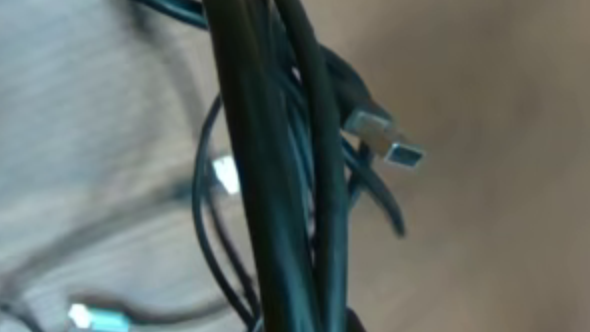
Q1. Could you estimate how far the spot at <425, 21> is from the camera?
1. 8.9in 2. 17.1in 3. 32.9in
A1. 2. 17.1in

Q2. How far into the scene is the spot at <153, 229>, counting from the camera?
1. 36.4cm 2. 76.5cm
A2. 1. 36.4cm

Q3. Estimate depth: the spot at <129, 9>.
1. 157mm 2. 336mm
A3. 2. 336mm

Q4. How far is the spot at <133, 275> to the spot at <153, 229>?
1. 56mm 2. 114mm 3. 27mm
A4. 3. 27mm

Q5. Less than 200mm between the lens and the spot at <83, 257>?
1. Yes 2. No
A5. 2. No

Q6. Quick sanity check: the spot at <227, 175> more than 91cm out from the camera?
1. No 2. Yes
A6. 1. No

